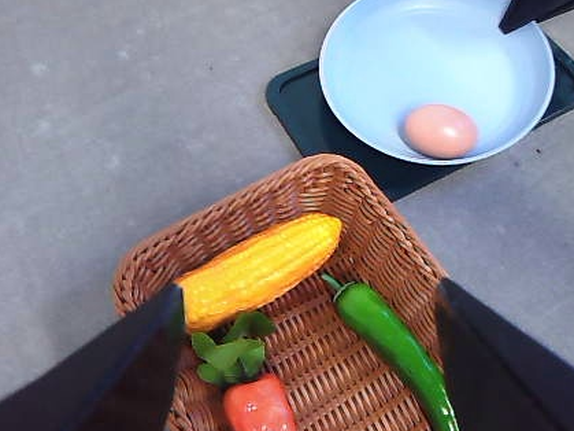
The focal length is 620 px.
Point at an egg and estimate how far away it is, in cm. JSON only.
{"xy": [440, 131], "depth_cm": 51.6}
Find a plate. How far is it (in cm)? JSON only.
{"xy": [418, 41], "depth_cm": 62.6}
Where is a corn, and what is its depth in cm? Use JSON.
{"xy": [271, 261], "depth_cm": 43.8}
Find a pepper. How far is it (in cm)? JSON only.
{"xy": [363, 309], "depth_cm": 43.0}
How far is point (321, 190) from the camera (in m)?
0.48
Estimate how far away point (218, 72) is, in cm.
61.7
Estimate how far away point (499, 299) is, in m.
0.48
